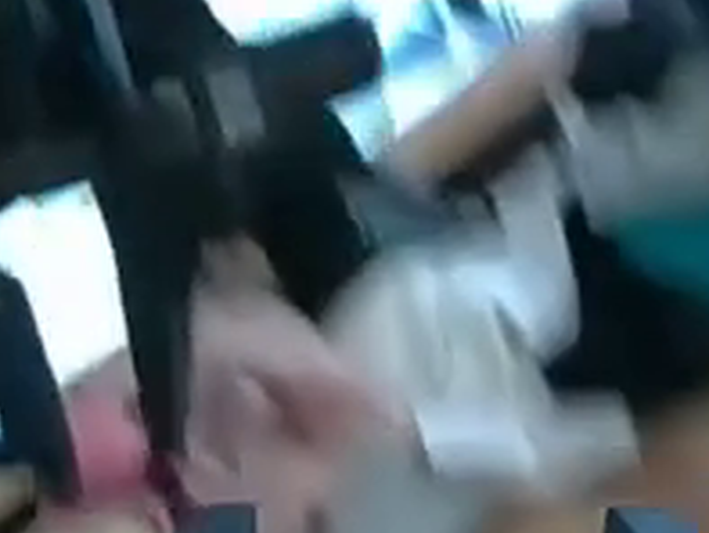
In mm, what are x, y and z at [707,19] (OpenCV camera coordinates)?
(178, -124, 600)

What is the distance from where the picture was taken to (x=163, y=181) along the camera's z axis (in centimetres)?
27.1

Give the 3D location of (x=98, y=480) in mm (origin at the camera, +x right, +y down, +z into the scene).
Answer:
(-129, 109, 582)

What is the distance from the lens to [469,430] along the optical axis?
0.536m

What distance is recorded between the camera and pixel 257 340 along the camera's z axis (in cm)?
58.6

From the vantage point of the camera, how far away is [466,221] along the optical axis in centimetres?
69.0

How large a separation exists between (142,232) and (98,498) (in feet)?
1.124

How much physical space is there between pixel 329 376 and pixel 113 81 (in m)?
0.313

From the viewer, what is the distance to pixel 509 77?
82.1cm

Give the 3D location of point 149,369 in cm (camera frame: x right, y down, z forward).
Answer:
(-5.0, 2.5, 28.2)

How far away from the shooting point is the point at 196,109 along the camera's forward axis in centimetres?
29.0

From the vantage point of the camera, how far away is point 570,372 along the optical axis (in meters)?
0.561

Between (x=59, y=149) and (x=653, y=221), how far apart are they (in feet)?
1.153

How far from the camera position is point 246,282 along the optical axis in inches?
25.43

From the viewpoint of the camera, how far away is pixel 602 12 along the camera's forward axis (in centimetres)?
64.3
